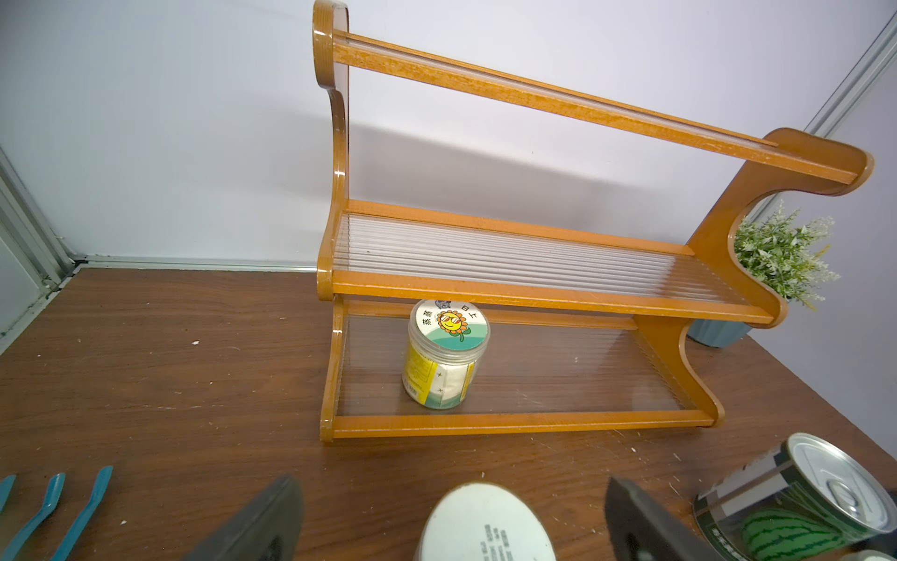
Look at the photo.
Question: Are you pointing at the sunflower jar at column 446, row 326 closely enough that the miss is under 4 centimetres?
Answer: Nope.

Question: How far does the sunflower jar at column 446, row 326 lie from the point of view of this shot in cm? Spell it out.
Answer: Thirty-two centimetres.

